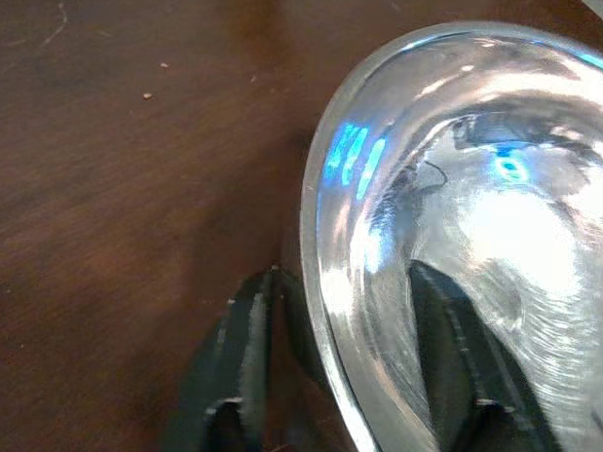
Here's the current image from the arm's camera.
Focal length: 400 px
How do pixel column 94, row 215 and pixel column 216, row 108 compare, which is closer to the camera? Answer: pixel column 94, row 215
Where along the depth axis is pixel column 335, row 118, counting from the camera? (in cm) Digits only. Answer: 9.7
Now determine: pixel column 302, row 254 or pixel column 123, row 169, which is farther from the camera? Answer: pixel column 123, row 169
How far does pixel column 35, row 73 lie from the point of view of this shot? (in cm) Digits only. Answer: 14.0
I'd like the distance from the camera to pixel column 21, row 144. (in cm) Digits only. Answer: 12.9
